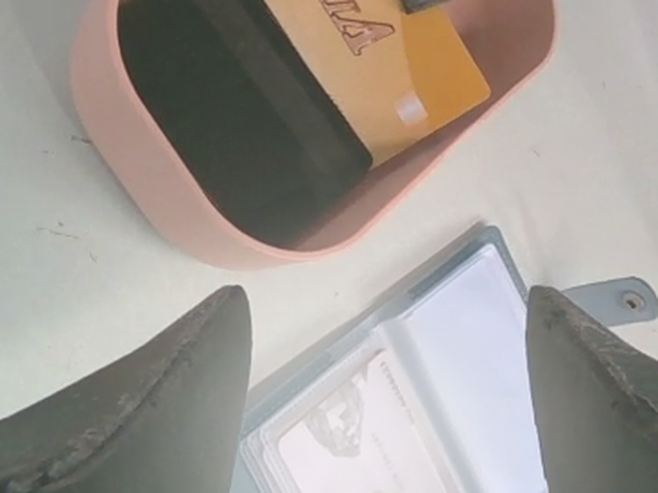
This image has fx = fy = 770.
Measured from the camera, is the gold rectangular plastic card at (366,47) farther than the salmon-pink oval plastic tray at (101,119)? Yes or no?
Yes

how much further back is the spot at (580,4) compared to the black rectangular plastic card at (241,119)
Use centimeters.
14.5 centimeters

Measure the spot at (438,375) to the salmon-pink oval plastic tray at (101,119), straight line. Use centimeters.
14.5 centimeters

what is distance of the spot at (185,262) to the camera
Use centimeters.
24.0 centimeters

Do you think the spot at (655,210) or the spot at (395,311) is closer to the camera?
The spot at (395,311)

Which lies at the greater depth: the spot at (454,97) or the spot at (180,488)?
The spot at (454,97)

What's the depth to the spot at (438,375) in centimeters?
27.8 centimeters

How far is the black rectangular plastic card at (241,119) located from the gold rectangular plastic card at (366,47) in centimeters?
4.7 centimeters

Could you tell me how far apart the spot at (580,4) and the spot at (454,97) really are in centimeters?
18.1 centimeters

